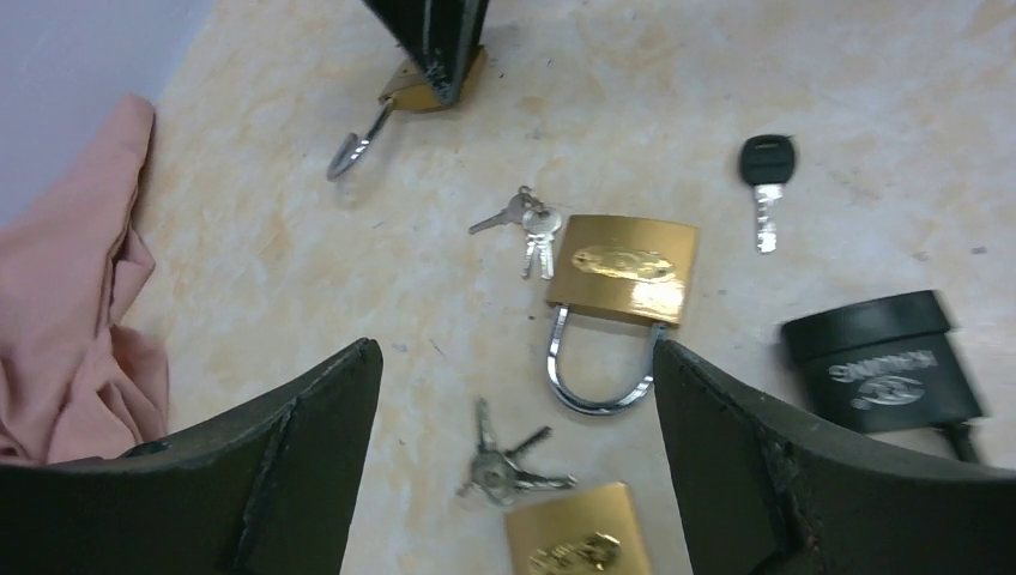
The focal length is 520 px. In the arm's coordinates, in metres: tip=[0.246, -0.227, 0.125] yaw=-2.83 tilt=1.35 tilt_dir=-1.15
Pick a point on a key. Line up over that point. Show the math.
Key: pixel (767, 164)
Where the gripper would land: (615, 424)
Gap right in the picture ≈ 0.087 m
Gap up in the picture ≈ 0.118 m
Picture right, in the arm's axes = (cos(yaw), sin(yaw)) = (cos(-2.83), sin(-2.83)) = (-0.952, -0.307)
Picture up, in the arm's axes = (-sin(yaw), cos(yaw)) = (0.307, -0.952)
Move = gap right × picture right + gap up × picture up = 0.087 × (-0.952, -0.307) + 0.118 × (0.307, -0.952) = (-0.047, -0.139) m
Target = tip + move = (0.246, -0.227) + (-0.047, -0.139) = (0.199, -0.366) m
Distance to move = √((-0.047)² + (-0.139)²) = 0.147 m
Lined up before the move (within 0.02 m)? 0.147 ≥ 0.02, so no
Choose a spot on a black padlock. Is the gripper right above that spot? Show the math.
Black padlock: pixel (872, 358)
Where the gripper would land: (615, 424)
Gap right in the picture ≈ 0.102 m
Gap up in the picture ≈ 0.011 m
Picture right, in the arm's axes = (cos(yaw), sin(yaw)) = (cos(-2.83), sin(-2.83)) = (-0.952, -0.307)
Picture up, in the arm's axes = (-sin(yaw), cos(yaw)) = (0.307, -0.952)
Move = gap right × picture right + gap up × picture up = 0.102 × (-0.952, -0.307) + 0.011 × (0.307, -0.952) = (-0.094, -0.042) m
Target = tip + move = (0.246, -0.227) + (-0.094, -0.042) = (0.152, -0.269) m
Distance to move = √((-0.094)² + (-0.042)²) = 0.103 m
Lined up (within 0.02 m)? 0.103 ≥ 0.02, so no
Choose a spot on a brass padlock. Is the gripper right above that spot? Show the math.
Brass padlock: pixel (626, 258)
Where the gripper would land: (615, 424)
Gap right in the picture ≈ 0.016 m
Gap up in the picture ≈ 0.074 m
Picture right, in the arm's axes = (cos(yaw), sin(yaw)) = (cos(-2.83), sin(-2.83)) = (-0.952, -0.307)
Picture up, in the arm's axes = (-sin(yaw), cos(yaw)) = (0.307, -0.952)
Move = gap right × picture right + gap up × picture up = 0.016 × (-0.952, -0.307) + 0.074 × (0.307, -0.952) = (0.007, -0.075) m
Target = tip + move = (0.246, -0.227) + (0.007, -0.075) = (0.253, -0.302) m
Distance to move = √(0.007² + (-0.075)²) = 0.075 m
Lined up (within 0.02 m)? 0.075 ≥ 0.02, so no
